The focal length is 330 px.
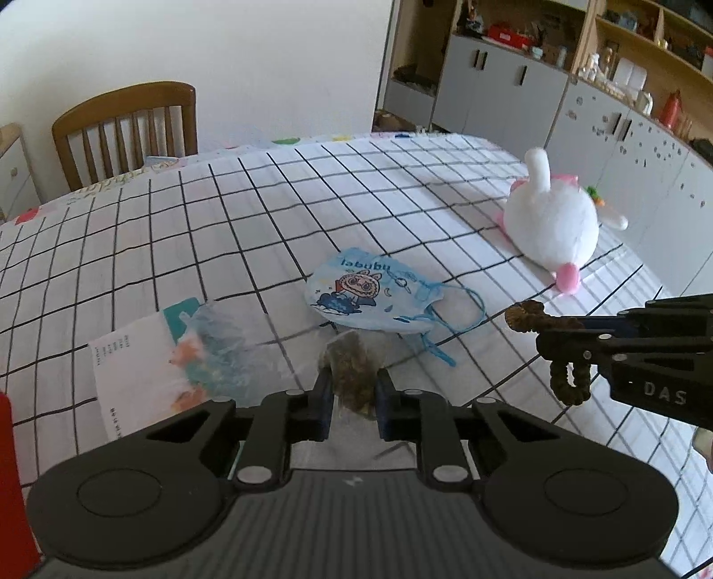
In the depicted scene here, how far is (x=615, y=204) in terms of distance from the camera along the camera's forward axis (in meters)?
1.414

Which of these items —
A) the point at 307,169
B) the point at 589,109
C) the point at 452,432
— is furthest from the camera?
the point at 589,109

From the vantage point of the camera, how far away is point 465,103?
200.2cm

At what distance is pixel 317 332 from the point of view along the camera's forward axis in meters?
0.219

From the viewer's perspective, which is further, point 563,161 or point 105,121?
point 563,161

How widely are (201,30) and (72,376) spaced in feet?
3.247

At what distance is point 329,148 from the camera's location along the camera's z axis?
416 mm

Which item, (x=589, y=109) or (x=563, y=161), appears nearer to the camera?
(x=589, y=109)

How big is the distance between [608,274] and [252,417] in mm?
415

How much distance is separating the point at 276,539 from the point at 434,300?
0.220 meters

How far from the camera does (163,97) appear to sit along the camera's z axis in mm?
644

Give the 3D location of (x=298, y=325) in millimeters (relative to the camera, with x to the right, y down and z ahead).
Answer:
(-37, 19, 221)

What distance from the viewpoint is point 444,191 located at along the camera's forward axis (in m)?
0.375

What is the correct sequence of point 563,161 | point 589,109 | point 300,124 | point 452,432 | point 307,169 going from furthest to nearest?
1. point 563,161
2. point 589,109
3. point 300,124
4. point 307,169
5. point 452,432

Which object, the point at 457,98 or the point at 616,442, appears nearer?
the point at 616,442

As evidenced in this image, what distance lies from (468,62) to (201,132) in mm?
1933

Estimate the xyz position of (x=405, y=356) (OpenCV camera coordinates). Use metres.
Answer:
(0.034, 0.038, 0.211)

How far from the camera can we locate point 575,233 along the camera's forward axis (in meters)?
0.256

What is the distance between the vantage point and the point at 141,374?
0.509 ft

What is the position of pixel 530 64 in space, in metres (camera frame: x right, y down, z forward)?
(1.087, -1.427, 1.460)

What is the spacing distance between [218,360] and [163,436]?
10.6cm

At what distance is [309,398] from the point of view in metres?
0.107

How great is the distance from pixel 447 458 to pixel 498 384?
6.41 inches
